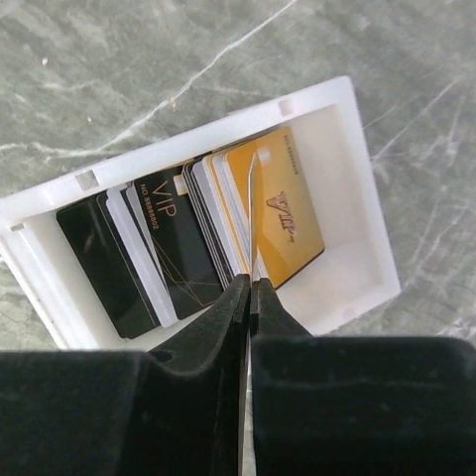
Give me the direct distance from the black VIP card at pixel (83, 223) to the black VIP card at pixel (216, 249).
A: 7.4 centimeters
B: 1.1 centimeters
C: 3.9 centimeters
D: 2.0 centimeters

A

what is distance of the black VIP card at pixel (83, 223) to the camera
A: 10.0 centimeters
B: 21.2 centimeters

B

